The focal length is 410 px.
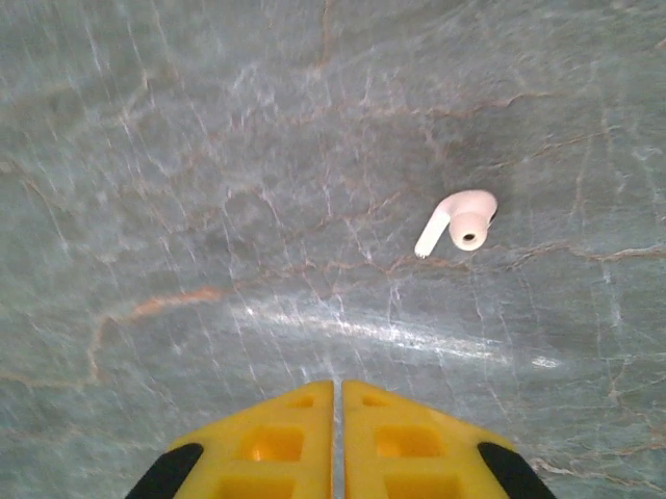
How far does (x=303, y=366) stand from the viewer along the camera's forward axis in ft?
0.601

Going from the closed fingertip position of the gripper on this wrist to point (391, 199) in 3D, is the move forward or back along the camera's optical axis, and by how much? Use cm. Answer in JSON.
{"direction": "forward", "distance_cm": 5.9}

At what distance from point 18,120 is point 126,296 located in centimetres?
9.9

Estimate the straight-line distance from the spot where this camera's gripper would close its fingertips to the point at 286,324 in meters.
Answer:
0.090

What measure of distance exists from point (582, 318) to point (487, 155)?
0.220 ft

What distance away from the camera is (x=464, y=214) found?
133 mm

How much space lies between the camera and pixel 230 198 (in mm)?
172

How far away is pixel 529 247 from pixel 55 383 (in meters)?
0.266

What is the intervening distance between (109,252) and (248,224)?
0.263ft

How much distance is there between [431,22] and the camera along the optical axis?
0.133m

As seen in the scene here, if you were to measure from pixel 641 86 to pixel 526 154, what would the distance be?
0.118 ft

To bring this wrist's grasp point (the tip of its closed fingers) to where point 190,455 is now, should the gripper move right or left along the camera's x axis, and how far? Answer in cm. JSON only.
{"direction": "left", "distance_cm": 2.2}

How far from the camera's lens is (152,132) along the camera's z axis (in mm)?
175

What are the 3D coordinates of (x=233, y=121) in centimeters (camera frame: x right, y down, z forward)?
(-4.1, -5.0, 16.2)

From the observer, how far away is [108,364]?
8.70 inches

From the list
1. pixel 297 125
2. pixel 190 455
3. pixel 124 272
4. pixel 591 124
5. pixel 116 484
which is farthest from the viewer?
pixel 116 484

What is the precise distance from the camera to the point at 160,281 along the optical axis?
0.639 ft

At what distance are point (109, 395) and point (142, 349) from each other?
4.4 centimetres

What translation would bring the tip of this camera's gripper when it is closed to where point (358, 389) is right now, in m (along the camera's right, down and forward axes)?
(0.004, -0.006, -0.010)

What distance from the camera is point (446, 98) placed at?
137 mm

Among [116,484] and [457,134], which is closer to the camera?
[457,134]

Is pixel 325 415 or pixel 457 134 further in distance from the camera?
pixel 457 134

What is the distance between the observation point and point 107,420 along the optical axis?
23.4 centimetres

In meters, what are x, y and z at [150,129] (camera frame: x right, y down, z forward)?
(-0.081, -0.050, 0.174)

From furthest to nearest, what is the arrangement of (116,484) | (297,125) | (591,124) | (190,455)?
(116,484), (297,125), (591,124), (190,455)

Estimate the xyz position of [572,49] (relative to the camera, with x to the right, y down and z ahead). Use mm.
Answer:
(72, -60, 123)

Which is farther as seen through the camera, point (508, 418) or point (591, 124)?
point (508, 418)
